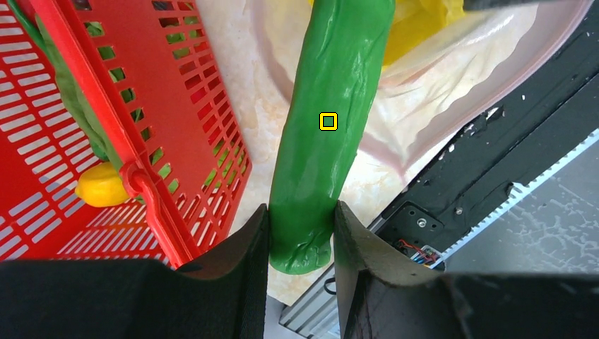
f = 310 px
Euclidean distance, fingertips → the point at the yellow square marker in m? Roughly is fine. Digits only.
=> 0.05
